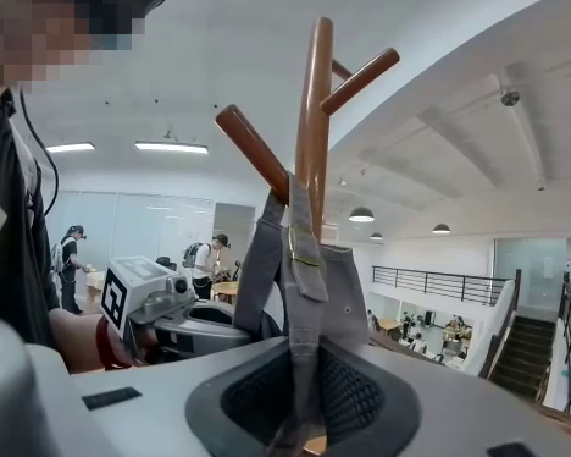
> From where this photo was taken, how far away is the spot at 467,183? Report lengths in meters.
3.468 meters from the camera.
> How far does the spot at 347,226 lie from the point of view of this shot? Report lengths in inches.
248.9 inches or so.
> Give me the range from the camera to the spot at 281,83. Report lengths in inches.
It's roughly 92.5 inches from the lens.
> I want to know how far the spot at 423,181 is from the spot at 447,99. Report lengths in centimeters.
approx 436.2 centimeters
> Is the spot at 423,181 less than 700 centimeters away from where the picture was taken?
Yes.
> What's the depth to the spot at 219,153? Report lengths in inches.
It's 152.3 inches away.
